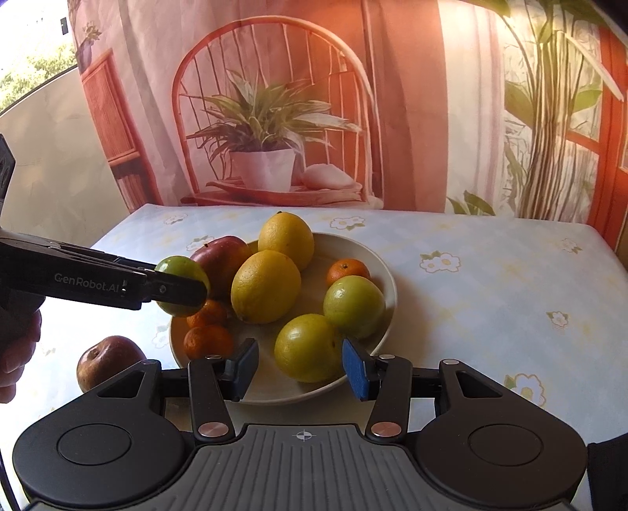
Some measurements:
Less than 11cm from the camera: is that where the floral tablecloth near [491, 283] is? Write 1 for yes and 0 for no.
=> 0
What's the distance from my viewpoint to the dark red apple near [108, 362]? (Unit: centimeters) Roughly is fine.
=> 17
Could you estimate how much farther the plate near [383, 271] is from the camera than the yellow-green round fruit near [308, 348]? (Unit: centimeters) Roughly is fine.
=> 7
